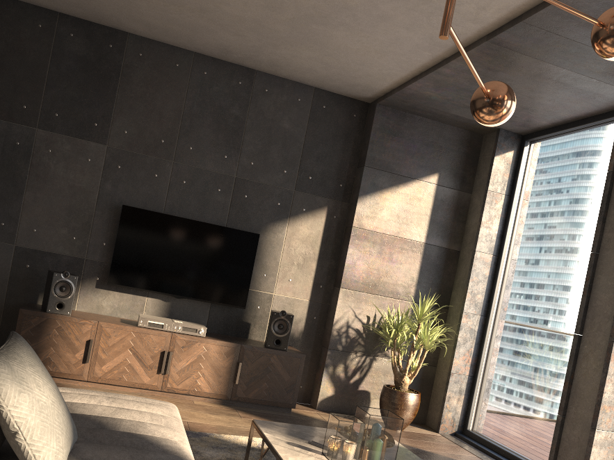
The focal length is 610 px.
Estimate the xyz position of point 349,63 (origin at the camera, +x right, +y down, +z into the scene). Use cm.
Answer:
(35, -138, 530)

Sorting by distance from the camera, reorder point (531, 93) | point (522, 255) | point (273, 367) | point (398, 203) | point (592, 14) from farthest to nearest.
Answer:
point (398, 203), point (522, 255), point (273, 367), point (531, 93), point (592, 14)

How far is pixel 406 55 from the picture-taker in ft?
16.0

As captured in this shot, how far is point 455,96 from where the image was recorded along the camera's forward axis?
5.42 m

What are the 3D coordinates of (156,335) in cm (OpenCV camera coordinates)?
(-126, 88, 508)

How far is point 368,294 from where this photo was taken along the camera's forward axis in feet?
19.6

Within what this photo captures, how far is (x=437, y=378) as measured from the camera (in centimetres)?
611

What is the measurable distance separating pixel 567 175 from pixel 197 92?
3367 millimetres

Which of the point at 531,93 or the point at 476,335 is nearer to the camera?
the point at 531,93

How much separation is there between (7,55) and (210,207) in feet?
6.86

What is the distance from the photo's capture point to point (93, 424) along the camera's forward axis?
2.69 m

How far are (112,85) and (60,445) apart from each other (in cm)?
414

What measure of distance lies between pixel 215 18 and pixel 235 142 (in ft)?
4.04

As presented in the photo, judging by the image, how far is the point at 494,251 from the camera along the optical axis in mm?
6003

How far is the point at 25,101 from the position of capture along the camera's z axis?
535 centimetres

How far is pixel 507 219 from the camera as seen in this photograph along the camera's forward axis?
19.7 ft

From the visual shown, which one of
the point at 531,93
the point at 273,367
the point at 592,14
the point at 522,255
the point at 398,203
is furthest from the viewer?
the point at 398,203

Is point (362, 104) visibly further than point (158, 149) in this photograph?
Yes

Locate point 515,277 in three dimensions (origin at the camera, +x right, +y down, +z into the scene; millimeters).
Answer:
(1949, 447, 5740)

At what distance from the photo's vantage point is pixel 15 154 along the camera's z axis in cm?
531

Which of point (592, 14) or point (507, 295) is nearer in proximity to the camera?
point (592, 14)

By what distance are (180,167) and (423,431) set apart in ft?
11.1

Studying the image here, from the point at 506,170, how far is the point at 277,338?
9.06 ft
